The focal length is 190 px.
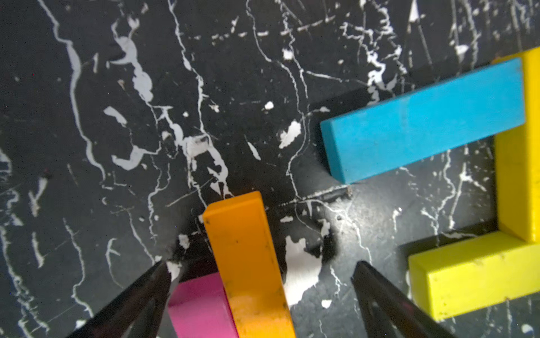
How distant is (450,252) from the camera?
0.345ft

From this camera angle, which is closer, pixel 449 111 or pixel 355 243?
pixel 449 111

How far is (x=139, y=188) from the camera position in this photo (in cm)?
9.6

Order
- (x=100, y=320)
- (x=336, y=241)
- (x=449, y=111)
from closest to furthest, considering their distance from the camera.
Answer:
1. (x=100, y=320)
2. (x=449, y=111)
3. (x=336, y=241)

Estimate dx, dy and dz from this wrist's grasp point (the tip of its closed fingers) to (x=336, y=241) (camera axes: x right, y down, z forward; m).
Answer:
(0.041, -0.010, 0.011)

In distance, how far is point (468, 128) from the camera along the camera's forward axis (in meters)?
0.086

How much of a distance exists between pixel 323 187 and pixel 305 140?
2.6 centimetres

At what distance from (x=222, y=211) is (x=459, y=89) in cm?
11.8

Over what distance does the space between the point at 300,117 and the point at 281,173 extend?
0.093ft

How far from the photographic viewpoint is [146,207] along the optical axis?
98 mm

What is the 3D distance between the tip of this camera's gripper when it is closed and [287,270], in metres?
0.019

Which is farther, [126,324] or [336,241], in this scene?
[336,241]

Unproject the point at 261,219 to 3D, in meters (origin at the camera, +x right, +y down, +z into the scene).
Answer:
(-0.001, 0.023, 0.087)

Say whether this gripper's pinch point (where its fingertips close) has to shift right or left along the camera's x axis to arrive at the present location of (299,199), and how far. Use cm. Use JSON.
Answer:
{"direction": "right", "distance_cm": 1.9}

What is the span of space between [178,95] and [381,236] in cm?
12.9

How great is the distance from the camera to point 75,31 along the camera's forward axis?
0.084m

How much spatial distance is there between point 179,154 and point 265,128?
1.76 inches

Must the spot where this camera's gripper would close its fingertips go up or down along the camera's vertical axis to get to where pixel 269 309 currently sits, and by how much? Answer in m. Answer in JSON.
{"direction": "down", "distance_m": 0.018}

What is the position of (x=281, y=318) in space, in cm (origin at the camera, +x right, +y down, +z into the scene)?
(0.9, 7.3, 9.6)

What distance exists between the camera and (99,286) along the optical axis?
0.337 ft

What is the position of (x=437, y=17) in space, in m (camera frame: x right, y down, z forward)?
(0.085, -0.068, 0.092)

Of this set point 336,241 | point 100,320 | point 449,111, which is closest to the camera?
point 100,320

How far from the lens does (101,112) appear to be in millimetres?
90

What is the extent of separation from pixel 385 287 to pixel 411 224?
0.051m

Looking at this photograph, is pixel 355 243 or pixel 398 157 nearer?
pixel 398 157

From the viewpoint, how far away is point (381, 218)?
106mm

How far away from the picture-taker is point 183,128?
0.093m
